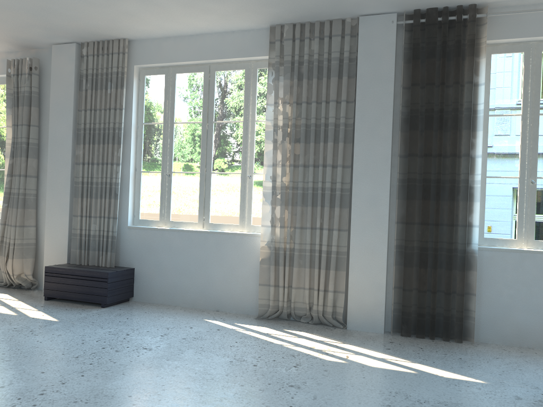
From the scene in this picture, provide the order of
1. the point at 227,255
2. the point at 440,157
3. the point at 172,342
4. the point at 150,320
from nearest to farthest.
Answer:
the point at 172,342 → the point at 440,157 → the point at 150,320 → the point at 227,255

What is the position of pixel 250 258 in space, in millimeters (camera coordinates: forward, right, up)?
(5313, -243, -559)

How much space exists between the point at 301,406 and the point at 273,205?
2.54m

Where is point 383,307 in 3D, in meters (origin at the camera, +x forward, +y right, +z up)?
(4.71, 1.12, -0.98)

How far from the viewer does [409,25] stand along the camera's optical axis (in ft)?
15.6

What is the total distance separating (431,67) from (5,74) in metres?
5.63

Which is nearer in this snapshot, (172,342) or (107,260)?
(172,342)

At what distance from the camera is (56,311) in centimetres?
508

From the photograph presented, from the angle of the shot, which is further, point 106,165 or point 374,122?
point 106,165

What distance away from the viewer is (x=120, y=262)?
587cm

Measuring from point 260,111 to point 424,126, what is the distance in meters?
1.84

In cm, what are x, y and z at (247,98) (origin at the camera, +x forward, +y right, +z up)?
(545, -27, 128)

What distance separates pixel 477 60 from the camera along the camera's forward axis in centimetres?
456

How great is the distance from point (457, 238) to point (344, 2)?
2542 millimetres

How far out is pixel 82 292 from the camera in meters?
5.45

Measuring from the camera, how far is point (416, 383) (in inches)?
133

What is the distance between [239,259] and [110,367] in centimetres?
216

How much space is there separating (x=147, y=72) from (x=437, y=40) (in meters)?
3.42

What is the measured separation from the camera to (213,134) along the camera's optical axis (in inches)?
220

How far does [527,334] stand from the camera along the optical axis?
441cm

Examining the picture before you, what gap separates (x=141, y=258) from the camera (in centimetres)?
578

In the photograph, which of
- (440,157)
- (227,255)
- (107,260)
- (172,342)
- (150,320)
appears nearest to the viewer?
(172,342)

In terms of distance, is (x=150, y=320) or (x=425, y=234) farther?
(x=150, y=320)
